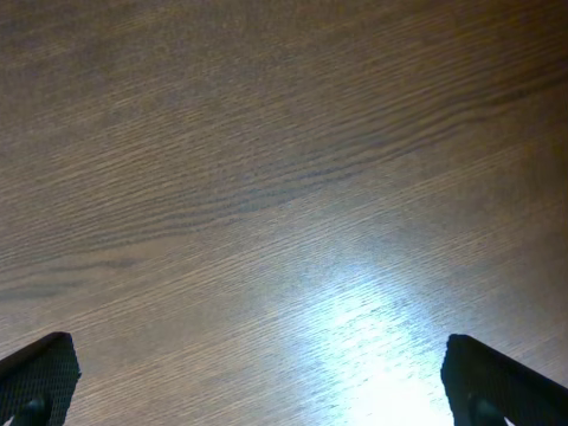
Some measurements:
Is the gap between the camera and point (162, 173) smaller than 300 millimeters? Yes
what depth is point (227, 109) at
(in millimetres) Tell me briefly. Somewhere near 241 millimeters.
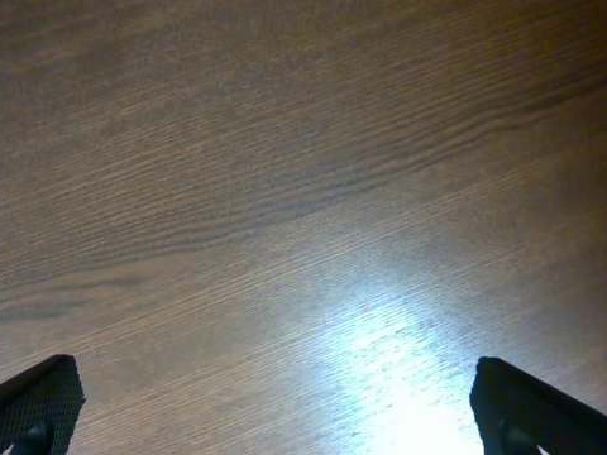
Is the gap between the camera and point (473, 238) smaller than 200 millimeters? No
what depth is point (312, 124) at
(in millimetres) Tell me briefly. Somewhere near 252 millimeters.
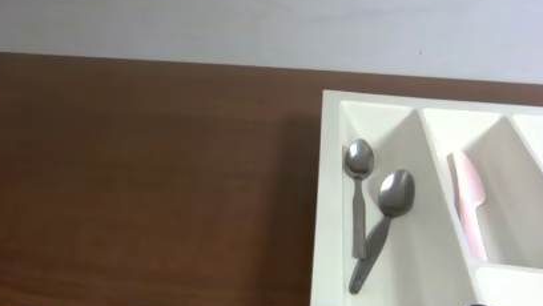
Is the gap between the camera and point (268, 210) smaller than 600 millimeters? Yes
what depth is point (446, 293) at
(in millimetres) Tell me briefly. Somewhere near 269 millimeters.
